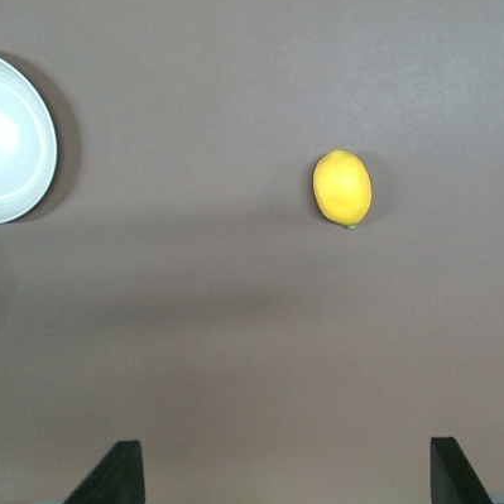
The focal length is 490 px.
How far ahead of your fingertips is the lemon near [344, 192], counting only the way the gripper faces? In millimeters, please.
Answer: 384mm
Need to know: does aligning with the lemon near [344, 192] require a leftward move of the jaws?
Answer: no
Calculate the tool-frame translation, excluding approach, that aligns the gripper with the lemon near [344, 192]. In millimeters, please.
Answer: right: 41mm / up: 97mm
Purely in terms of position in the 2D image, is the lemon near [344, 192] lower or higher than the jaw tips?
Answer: higher
